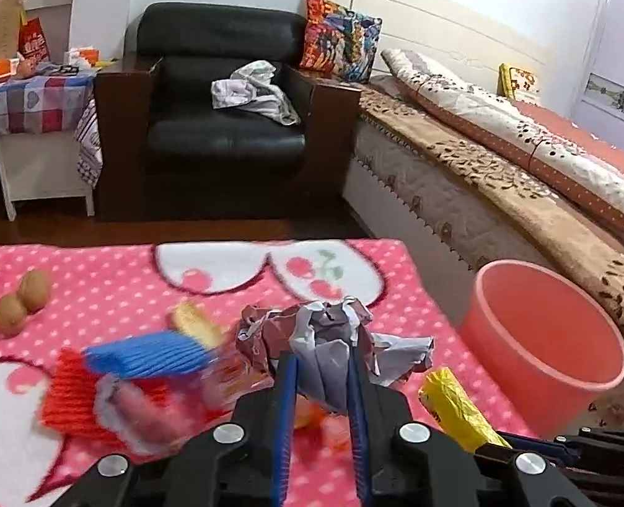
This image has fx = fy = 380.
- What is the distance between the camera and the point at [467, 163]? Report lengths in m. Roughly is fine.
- Looks like 0.92 meters.
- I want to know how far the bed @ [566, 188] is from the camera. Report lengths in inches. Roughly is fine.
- Roughly 32 inches.
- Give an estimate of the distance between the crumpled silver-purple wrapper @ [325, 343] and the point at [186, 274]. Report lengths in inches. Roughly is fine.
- Somewhere around 11 inches.
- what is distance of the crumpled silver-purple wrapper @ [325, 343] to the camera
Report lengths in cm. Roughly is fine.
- It's 12 centimeters away.
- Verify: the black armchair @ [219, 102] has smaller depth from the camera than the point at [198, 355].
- no
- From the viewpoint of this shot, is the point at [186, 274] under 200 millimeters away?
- no
